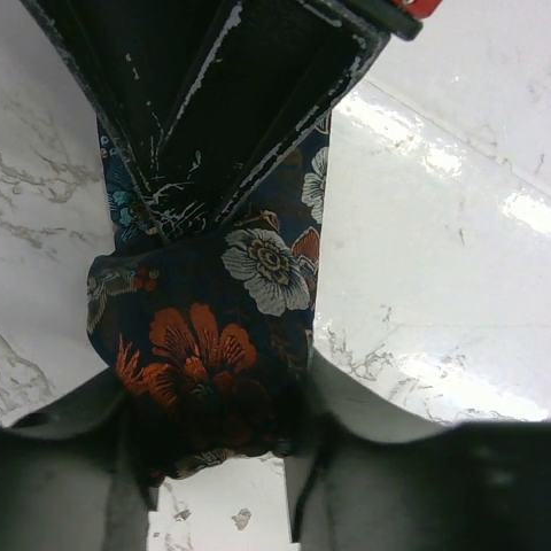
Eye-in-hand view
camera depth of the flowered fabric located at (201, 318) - 10 cm
